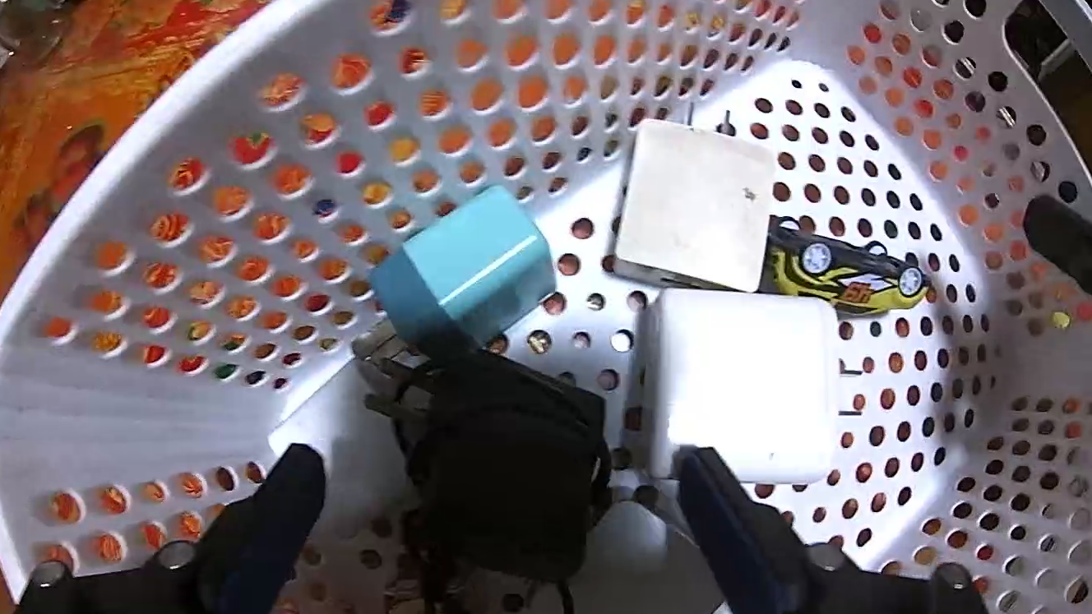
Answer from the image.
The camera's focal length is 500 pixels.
**Toward the teal charger located at (466, 280): must the smooth white cube charger located at (742, 387) shift left or right in the frame?**
Left

**The smooth white cube charger located at (742, 387) doesn't move. Which way, right or left, does the black power adapter need to travel in the image to reach it?**
Right

**Does the teal charger located at (466, 280) measure more than 10cm in width?**
No

**The teal charger located at (466, 280) stays where it is. Does the black power adapter need to move up or down in the image to get there?**
Up

**Compared with the smooth white cube charger located at (742, 387), is the teal charger located at (466, 280) down or up in the picture?**
Up

